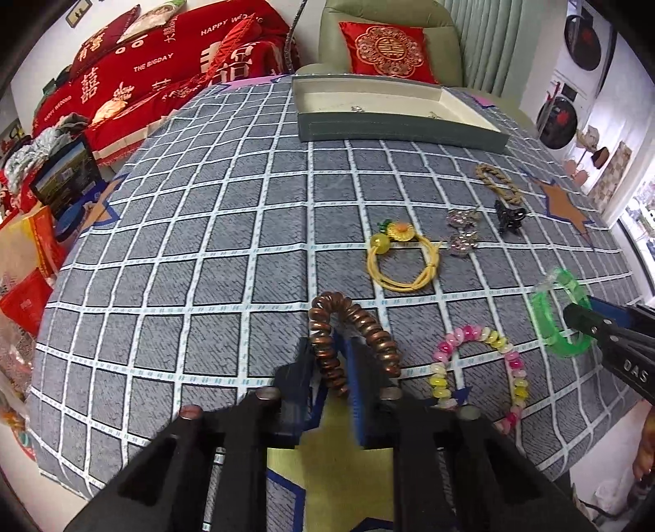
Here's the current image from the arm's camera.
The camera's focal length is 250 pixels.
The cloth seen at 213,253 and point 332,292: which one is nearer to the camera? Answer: Point 332,292
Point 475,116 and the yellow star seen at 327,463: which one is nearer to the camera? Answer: The yellow star seen at 327,463
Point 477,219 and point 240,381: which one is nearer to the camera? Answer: Point 240,381
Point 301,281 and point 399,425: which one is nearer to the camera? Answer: Point 399,425
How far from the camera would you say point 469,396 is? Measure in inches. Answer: 4.4 inches
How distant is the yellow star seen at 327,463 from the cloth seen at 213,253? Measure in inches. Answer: 5.6 inches
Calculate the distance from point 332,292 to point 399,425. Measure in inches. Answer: 3.2 inches
